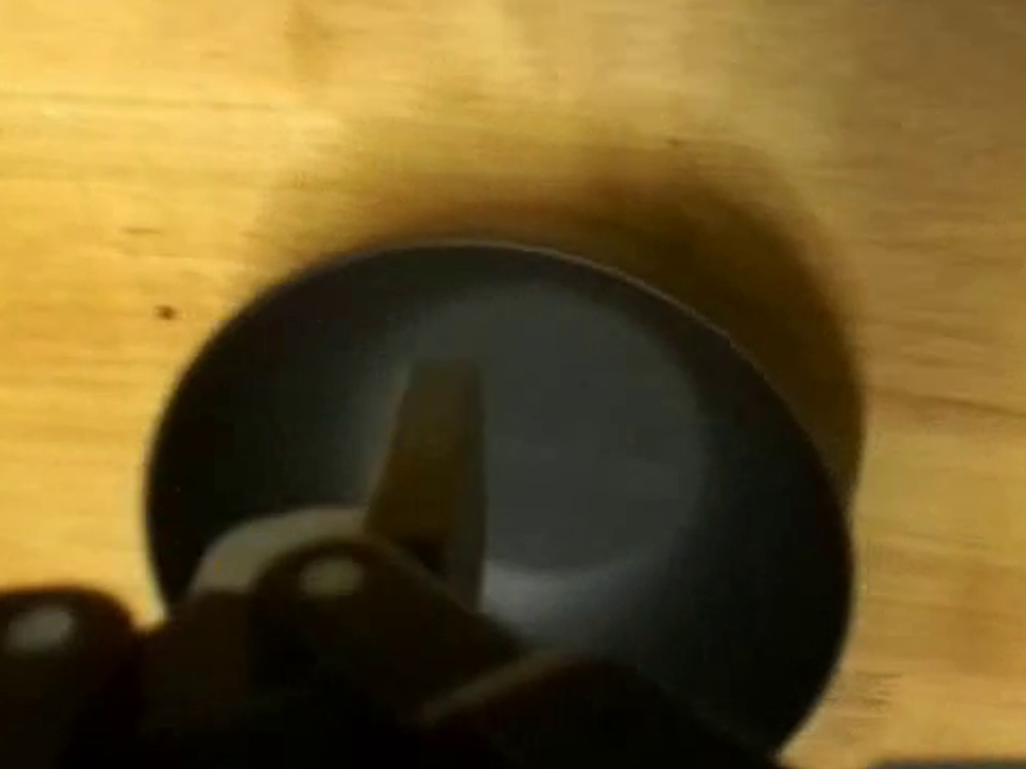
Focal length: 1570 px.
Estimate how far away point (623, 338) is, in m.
0.42
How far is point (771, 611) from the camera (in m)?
0.41
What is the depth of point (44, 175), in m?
0.43
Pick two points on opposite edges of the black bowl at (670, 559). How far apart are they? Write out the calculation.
Actual span ≈ 16.7 cm
Edges: (180, 379), (849, 546)
Apparent span = √((849 - 180)² + (546 - 379)²) = 690 px
